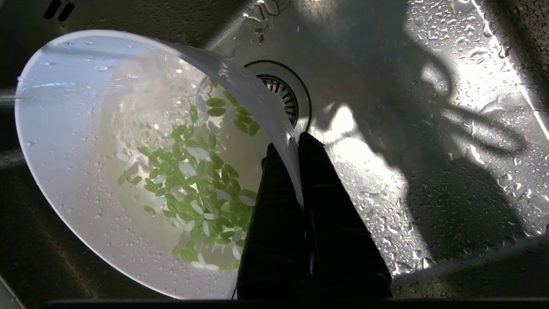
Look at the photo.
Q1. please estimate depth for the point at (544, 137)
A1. 23.7cm

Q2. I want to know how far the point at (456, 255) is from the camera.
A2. 29.8cm

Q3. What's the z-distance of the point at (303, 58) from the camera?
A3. 28.4cm

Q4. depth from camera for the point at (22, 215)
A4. 30.6cm

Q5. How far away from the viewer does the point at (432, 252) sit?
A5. 30.7cm

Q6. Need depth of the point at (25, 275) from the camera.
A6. 28.7cm

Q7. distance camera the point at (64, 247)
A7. 32.3cm

